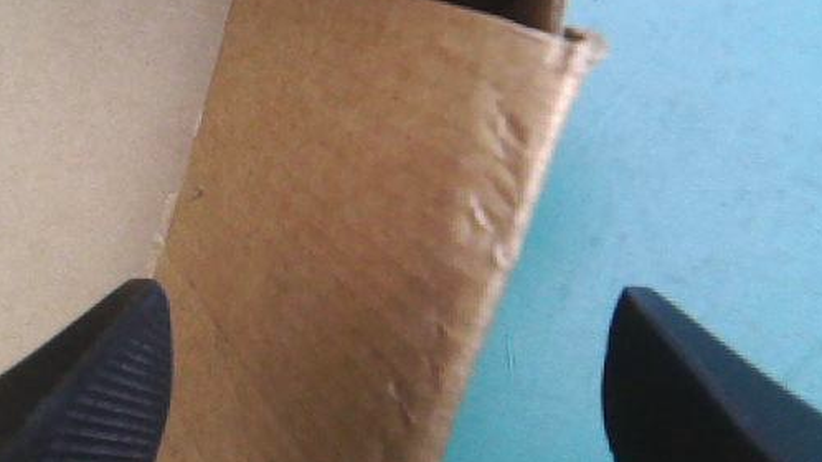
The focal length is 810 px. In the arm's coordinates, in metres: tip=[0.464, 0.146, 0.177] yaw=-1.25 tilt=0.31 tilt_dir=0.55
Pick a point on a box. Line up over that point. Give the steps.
Box: pixel (162, 45)
Where the gripper would land: (388, 341)
Error right in the picture: about -0.062 m
Error up in the picture: about 0.047 m
Picture right, in the arm's axes = (cos(yaw), sin(yaw)) = (cos(-1.25), sin(-1.25)) = (0.315, -0.949)
Picture up, in the arm's axes = (-sin(yaw), cos(yaw)) = (0.949, 0.315)
Move = error right * picture right + error up * picture up = -0.062 * (0.315, -0.949) + 0.047 * (0.949, 0.315) = (0.025, 0.074) m
Target = tip + move = (0.464, 0.146) + (0.025, 0.074) = (0.489, 0.220) m
Distance to move = sqrt(0.025^2 + 0.074^2) = 0.078 m
Lined up before moving (within 0.02 m)? 0.078 >= 0.02, so no
